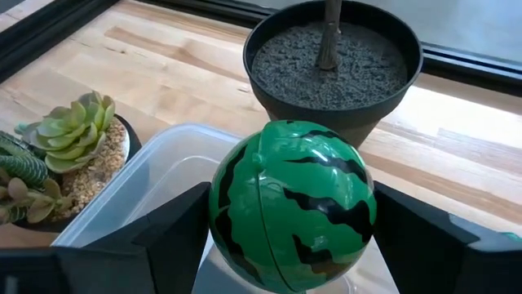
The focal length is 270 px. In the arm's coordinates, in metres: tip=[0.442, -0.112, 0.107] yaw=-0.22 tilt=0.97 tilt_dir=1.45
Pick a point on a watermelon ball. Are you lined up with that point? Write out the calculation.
Watermelon ball: pixel (293, 205)
Spot straight below the gripper: (291, 192)
Gap right in the picture ≈ 0.001 m
Gap up in the picture ≈ -0.018 m
Picture right, in the arm's axes = (cos(yaw), sin(yaw)) = (cos(-0.22), sin(-0.22)) = (0.976, -0.218)
Picture up, in the arm's axes = (-sin(yaw), cos(yaw)) = (0.218, 0.976)
Move = gap right × picture right + gap up × picture up = 0.001 × (0.976, -0.218) + (-0.018) × (0.218, 0.976) = (-0.003, -0.018) m
Goal = tip + move = (0.442, -0.112) + (-0.003, -0.018) = (0.439, -0.130) m
Length of the move = √((-0.003)² + (-0.018)²) = 0.018 m
Lined up (within 0.02 m)? 0.018 < 0.02, so yes
